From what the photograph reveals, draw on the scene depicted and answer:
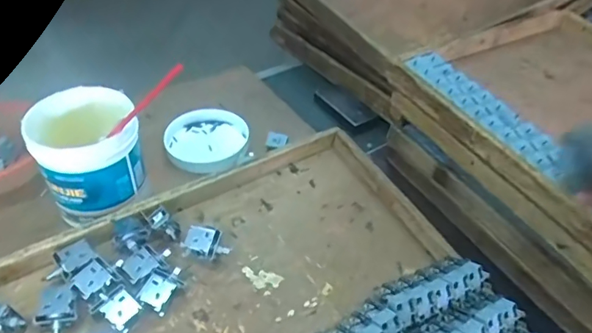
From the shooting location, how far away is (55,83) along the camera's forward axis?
246.5 cm

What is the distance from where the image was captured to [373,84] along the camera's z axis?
0.826 metres

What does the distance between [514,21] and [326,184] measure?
1.308ft

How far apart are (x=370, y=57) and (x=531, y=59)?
24.4 centimetres

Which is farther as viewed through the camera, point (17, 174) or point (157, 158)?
point (157, 158)

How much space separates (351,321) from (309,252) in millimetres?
107

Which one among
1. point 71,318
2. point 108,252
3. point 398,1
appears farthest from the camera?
point 398,1

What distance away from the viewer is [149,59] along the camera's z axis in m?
2.329

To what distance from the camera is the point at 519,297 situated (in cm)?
62.0

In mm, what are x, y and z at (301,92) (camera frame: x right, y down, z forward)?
(11, -139, 892)

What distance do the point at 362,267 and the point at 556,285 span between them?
218mm

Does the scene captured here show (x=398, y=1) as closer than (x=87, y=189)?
No

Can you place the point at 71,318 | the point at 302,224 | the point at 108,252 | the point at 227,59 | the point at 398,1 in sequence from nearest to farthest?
the point at 71,318 < the point at 108,252 < the point at 302,224 < the point at 398,1 < the point at 227,59

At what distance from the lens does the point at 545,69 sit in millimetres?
694

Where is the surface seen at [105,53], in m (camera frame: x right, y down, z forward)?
(-0.945, -0.558, 2.351)

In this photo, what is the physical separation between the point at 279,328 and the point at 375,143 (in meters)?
0.385

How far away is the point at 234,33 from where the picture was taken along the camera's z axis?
6.586 feet

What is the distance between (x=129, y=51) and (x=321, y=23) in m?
1.690

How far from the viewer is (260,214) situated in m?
0.596

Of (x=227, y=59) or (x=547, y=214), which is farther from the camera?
(x=227, y=59)

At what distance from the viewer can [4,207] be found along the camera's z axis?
620mm

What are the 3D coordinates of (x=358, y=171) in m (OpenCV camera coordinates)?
(0.087, 0.007, 0.659)

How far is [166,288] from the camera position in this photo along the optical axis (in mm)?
491
